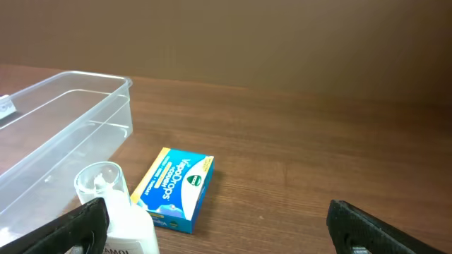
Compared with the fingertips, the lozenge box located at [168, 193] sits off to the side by three inches left.
